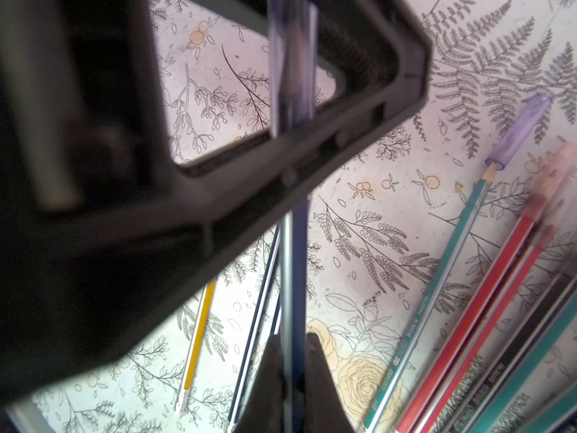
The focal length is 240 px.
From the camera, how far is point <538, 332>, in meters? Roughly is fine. It's about 0.13m away.
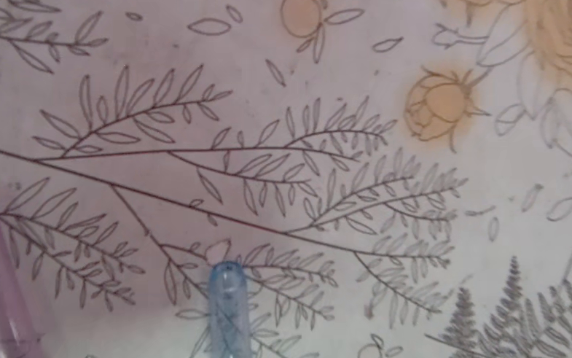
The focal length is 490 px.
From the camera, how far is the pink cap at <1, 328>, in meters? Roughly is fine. It's about 0.10m away.
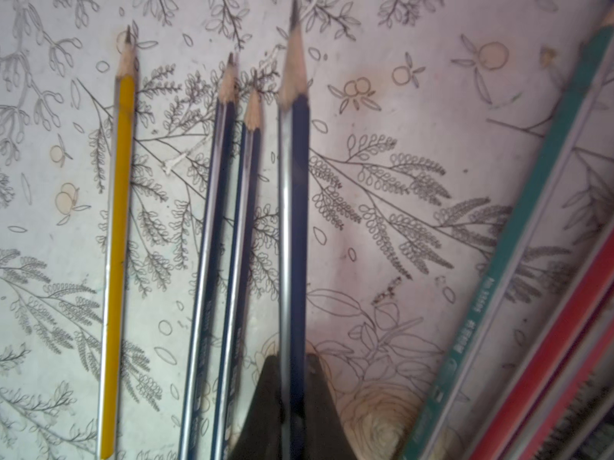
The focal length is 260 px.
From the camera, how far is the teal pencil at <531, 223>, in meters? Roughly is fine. It's about 0.09m away.
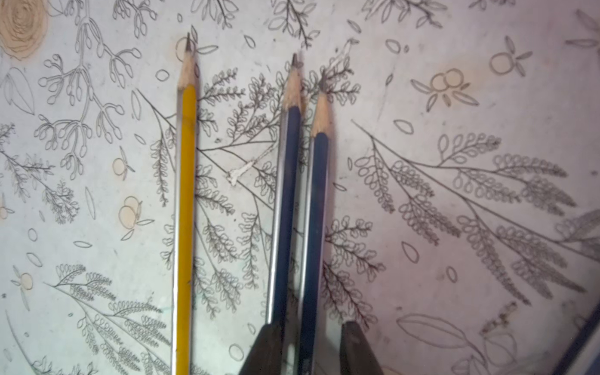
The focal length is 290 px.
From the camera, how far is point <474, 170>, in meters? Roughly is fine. It's about 0.08m away.
